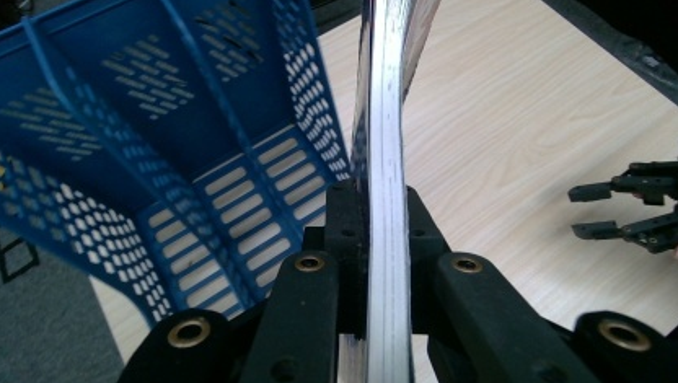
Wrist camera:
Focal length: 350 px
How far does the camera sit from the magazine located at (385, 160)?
About 2.9 inches
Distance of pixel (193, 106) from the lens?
About 14.8 inches
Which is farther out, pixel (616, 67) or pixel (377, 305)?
Pixel (616, 67)
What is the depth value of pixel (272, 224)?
About 17.9 inches
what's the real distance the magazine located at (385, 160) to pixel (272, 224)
About 15.6 inches
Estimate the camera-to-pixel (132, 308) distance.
About 16.7 inches
